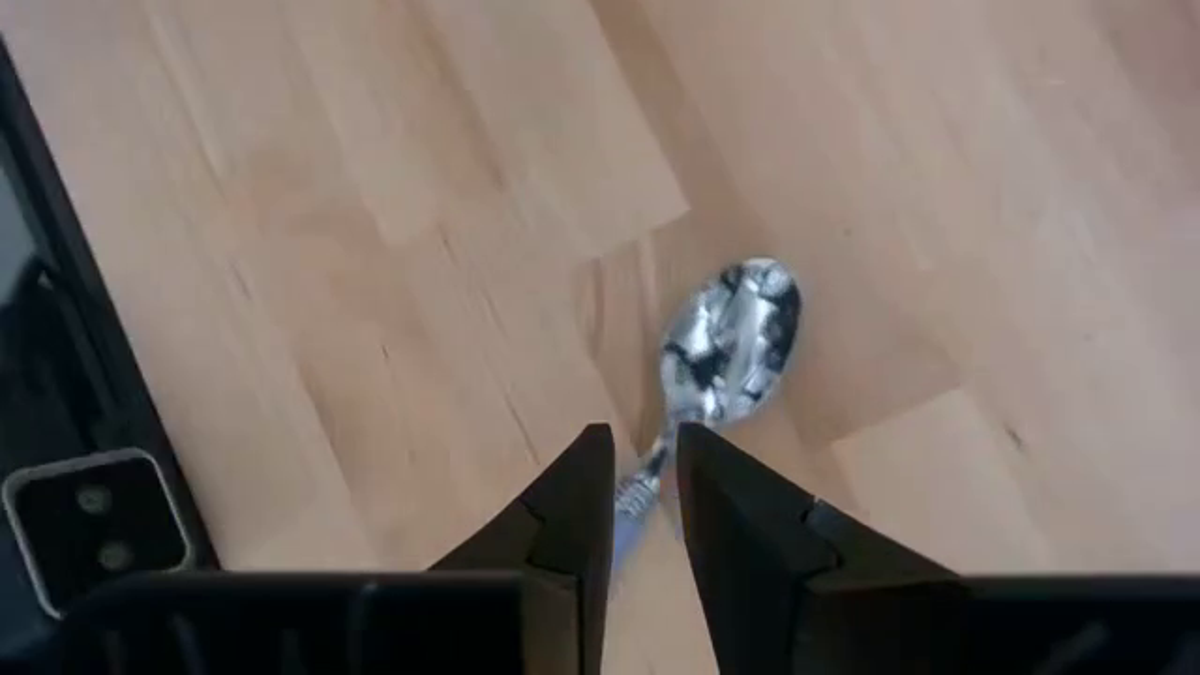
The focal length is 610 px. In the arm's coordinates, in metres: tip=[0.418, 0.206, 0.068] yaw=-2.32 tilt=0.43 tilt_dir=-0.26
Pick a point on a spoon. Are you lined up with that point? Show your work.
Spoon: pixel (732, 336)
Going straight down, the gripper lands at: (681, 412)
Offset right in the image ≈ 0.014 m
Offset up in the image ≈ 0.021 m
Image right, in the arm's axes = (cos(yaw), sin(yaw)) = (cos(-2.32), sin(-2.32)) = (-0.681, -0.732)
Image up, in the arm's axes = (-sin(yaw), cos(yaw)) = (0.732, -0.681)
Move = offset right × image right + offset up × image up = 0.014 × (-0.681, -0.732) + 0.021 × (0.732, -0.681) = (0.006, -0.025) m
Goal = tip + move = (0.418, 0.206) + (0.006, -0.025) = (0.424, 0.181) m
Distance to move = √(0.006² + (-0.025)²) = 0.026 m
Lined up (within 0.02 m)? 0.026 ≥ 0.02, so no
